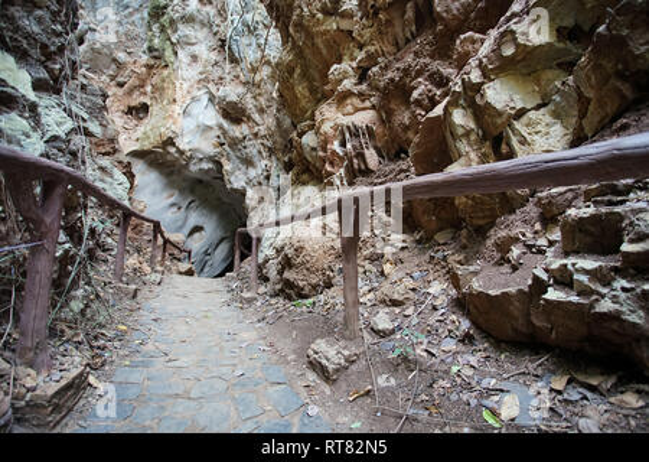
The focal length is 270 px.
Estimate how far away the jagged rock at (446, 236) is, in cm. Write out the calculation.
Edges: (433, 239), (455, 232)
Physical size ~ 30.3 cm
Apparent size = sqrt((455 - 433)**2 + (239 - 232)**2) = 23 px
Depth = focal length * physical size / apparent size = 270 * 30.3 / 23 = 355.7 cm
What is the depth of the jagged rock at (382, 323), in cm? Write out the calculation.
Edges: (374, 315), (391, 334)
Physical size ~ 24.0 cm
Apparent size = sqrt((391 - 374)**2 + (334 - 315)**2) = 25 px
Depth = focal length * physical size / apparent size = 270 * 24.0 / 25 = 259.2 cm
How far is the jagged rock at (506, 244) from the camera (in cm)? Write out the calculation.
Edges: (516, 231), (496, 252)
Physical size ~ 27.2 cm
Apparent size = sqrt((516 - 496)**2 + (252 - 231)**2) = 29 px
Depth = focal length * physical size / apparent size = 270 * 27.2 / 29 = 253.2 cm
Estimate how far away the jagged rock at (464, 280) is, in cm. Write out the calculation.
Edges: (449, 270), (480, 270)
Physical size ~ 29.3 cm
Apparent size = 480 - 449 = 31 px
Depth = focal length * physical size / apparent size = 270 * 29.3 / 31 = 255.2 cm
